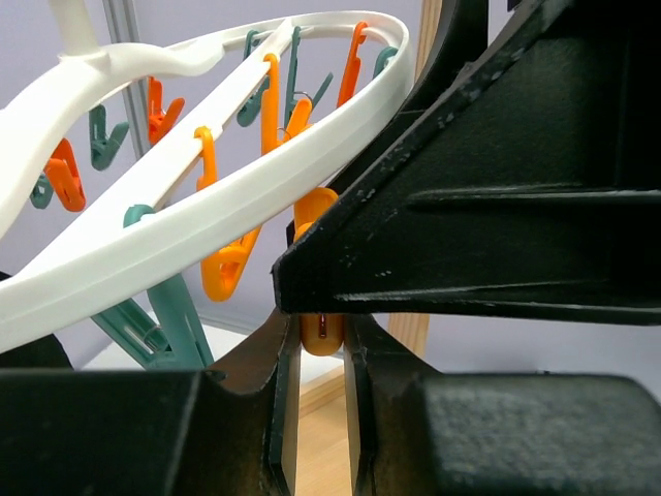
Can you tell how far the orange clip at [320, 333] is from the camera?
It's 122 millimetres away.
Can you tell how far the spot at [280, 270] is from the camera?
It's 87 millimetres away.
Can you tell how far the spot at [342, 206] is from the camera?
It's 83 millimetres away.
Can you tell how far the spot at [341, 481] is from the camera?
It's 504 millimetres away.
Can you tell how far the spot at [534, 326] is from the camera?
It's 649 millimetres away.
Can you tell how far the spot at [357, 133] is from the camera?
It's 127 millimetres away.
